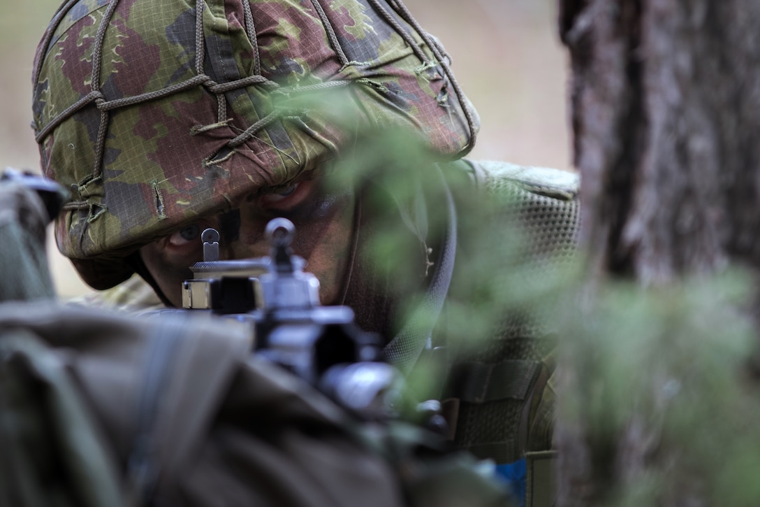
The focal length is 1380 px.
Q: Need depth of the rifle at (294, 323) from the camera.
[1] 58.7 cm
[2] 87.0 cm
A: [2] 87.0 cm
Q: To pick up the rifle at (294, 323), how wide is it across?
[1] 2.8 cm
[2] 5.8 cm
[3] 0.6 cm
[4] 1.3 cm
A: [2] 5.8 cm
